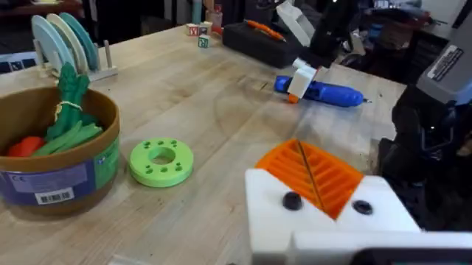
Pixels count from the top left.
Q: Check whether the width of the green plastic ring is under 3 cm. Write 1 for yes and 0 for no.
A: 0
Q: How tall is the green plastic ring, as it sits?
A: About 2.0 cm.
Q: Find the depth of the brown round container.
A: About 32.3 cm.
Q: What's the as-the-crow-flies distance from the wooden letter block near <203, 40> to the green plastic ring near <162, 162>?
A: About 52.5 cm.
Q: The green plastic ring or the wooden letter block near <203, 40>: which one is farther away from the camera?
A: The wooden letter block.
